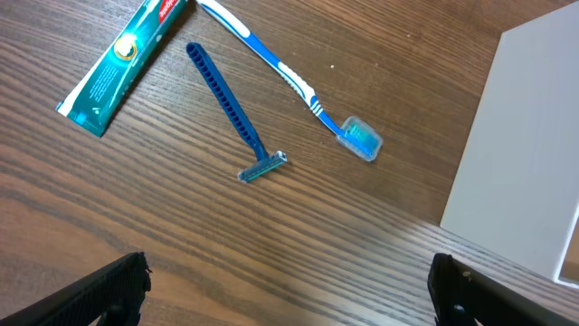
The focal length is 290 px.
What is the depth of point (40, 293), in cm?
23.0
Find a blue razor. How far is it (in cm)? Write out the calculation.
Position in the image: (268, 162)
Opposite edges: (198, 44), (265, 173)
Span in pixels = sqrt((265 - 198)**2 + (173 - 44)**2) = 145 px
Actual span ~ 11.1 cm
Depth = focal length * actual span / span in pixels = 290 * 11.1 / 145 = 22.2 cm
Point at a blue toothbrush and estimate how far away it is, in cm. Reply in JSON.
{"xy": [358, 137], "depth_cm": 24.0}
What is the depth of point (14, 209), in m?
0.223
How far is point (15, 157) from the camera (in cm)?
21.9
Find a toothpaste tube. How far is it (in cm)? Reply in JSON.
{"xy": [89, 104], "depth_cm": 21.5}
